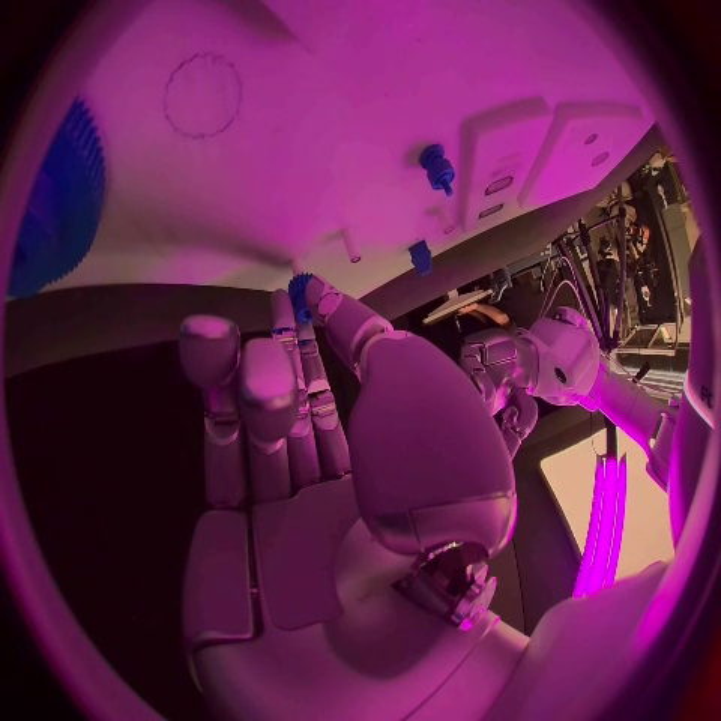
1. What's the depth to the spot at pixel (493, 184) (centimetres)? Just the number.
10.0
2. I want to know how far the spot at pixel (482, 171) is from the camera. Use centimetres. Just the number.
8.8
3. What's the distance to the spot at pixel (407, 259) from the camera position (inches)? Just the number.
8.4
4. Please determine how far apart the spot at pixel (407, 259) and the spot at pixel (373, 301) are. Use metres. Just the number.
0.130
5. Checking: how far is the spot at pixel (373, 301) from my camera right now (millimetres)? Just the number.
339
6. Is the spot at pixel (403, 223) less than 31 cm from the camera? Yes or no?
Yes.
